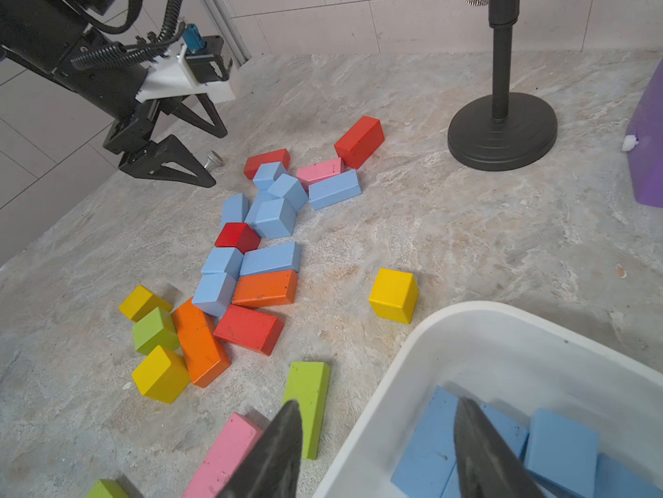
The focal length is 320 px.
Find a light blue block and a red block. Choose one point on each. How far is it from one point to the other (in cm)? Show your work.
Light blue block: at (336, 188), depth ≈ 37.2 cm
Red block: at (364, 136), depth ≈ 39.7 cm
Offset across the image ≈ 7.2 cm
Depth offset = 39.7 − 37.2 = 2.5 cm
Total distance = √(offset across the image² + depth offset²) = √(7.2² + 2.5²) = 7.6 cm
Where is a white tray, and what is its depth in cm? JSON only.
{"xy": [496, 353], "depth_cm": 21.7}
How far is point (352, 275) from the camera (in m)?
0.313
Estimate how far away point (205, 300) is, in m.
0.307
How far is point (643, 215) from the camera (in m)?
0.264
